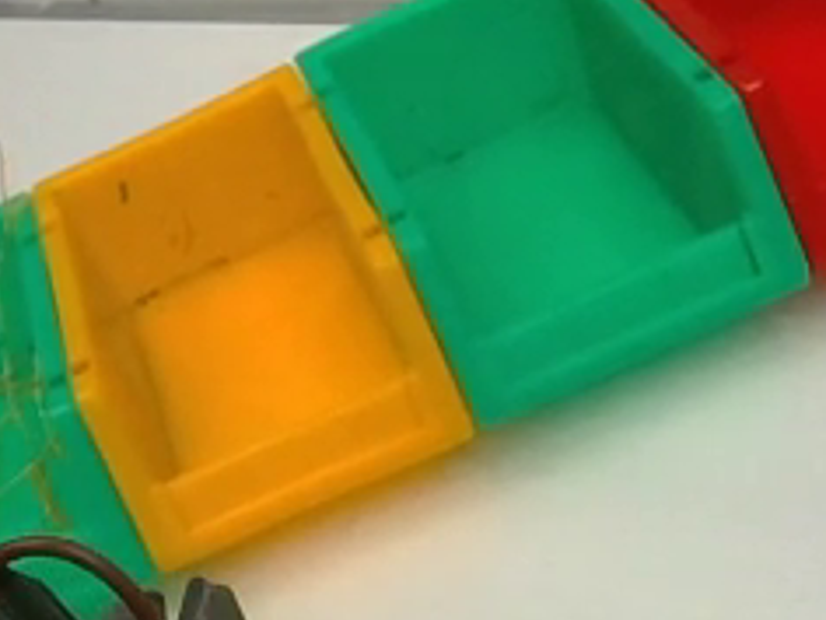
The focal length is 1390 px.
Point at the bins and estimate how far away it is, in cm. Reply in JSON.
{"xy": [572, 187], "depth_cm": 55.7}
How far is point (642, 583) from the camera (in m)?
0.44
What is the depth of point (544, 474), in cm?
47.8
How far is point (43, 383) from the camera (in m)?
0.49
